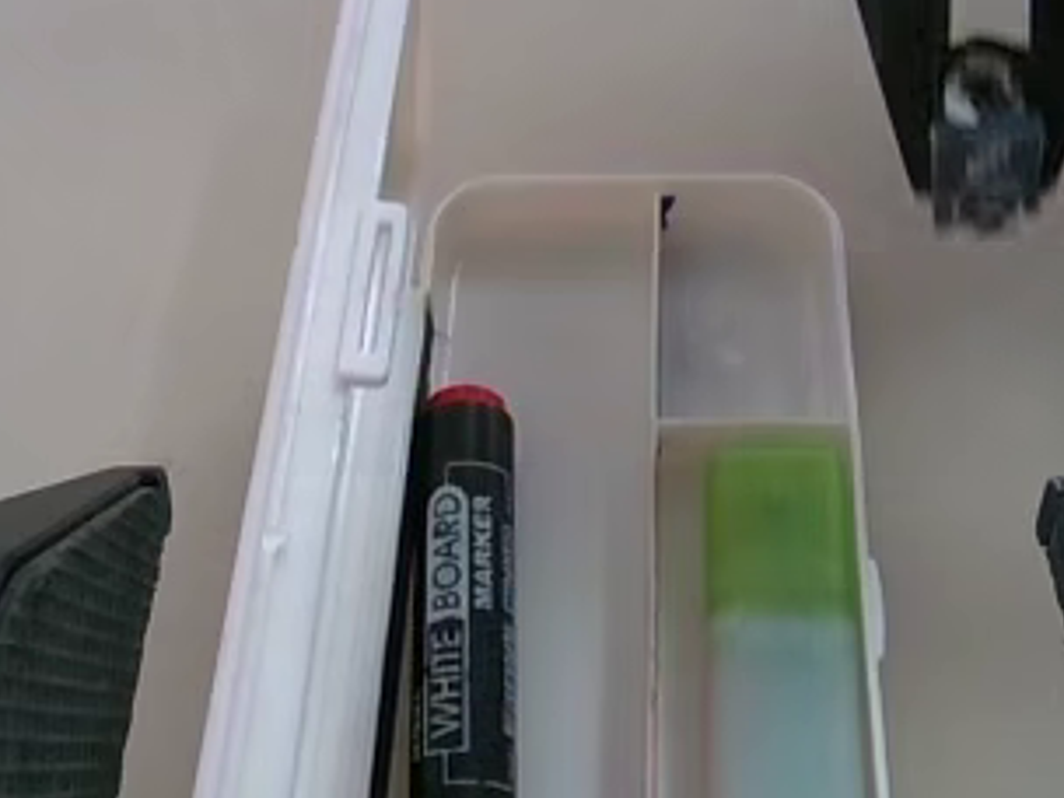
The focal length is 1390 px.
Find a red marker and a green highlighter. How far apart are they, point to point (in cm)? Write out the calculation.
Red marker: pixel (460, 792), depth ≈ 22.3 cm
Green highlighter: pixel (789, 771), depth ≈ 23.2 cm
Gap in the image plane ≈ 5.5 cm
Depth gap = 23.2 - 22.3 = 0.9 cm
Total distance = sqrt(gap in the image plane^2 + depth gap^2) = sqrt(5.5^2 + 0.9^2) = 5.6 cm
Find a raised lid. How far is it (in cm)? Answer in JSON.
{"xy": [316, 635], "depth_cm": 14.9}
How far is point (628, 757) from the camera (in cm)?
23.8
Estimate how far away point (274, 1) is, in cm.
33.8
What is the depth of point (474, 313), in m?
0.287
